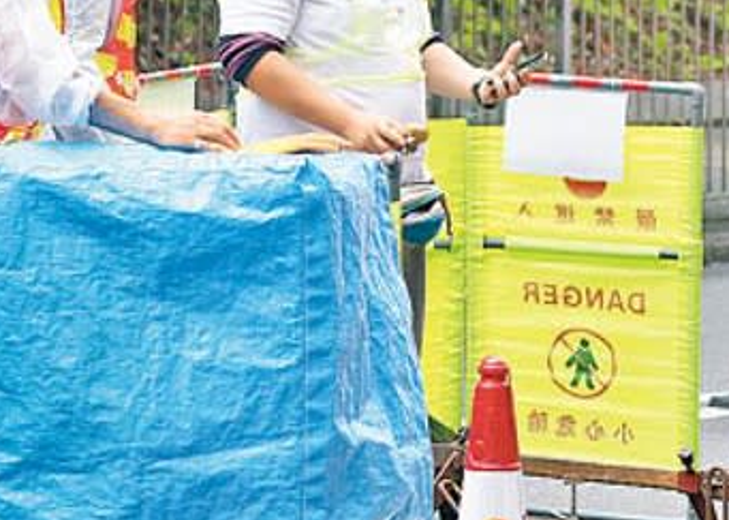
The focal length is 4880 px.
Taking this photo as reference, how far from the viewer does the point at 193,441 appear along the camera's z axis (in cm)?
973

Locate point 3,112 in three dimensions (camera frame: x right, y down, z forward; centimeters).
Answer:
(-79, -32, 1072)

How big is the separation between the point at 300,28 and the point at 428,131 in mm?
1014

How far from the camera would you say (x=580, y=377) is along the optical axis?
43.2ft

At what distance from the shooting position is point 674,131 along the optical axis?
42.6 ft

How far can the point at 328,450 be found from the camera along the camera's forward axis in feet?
31.9

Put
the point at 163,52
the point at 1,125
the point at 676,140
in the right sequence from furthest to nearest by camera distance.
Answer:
the point at 163,52, the point at 676,140, the point at 1,125

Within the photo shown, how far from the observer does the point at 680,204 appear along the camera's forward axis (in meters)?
13.0

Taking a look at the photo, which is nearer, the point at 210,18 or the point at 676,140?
the point at 676,140

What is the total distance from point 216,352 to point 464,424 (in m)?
3.66

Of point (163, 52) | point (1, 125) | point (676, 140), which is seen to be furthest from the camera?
point (163, 52)

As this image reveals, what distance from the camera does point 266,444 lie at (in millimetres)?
9705

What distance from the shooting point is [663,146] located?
42.9 feet

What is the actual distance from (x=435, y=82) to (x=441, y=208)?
329 millimetres

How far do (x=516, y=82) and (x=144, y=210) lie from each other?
2.41 m

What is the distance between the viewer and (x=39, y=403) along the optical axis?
981cm

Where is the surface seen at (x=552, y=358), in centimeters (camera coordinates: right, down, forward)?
(51, 27, 1327)

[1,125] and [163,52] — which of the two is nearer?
[1,125]

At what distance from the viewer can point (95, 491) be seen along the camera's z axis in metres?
9.74

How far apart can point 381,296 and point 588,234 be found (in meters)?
3.22

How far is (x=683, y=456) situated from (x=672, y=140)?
1700mm

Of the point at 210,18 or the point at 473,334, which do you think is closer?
the point at 473,334

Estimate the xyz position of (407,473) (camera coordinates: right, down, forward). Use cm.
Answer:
(9, 44, 996)
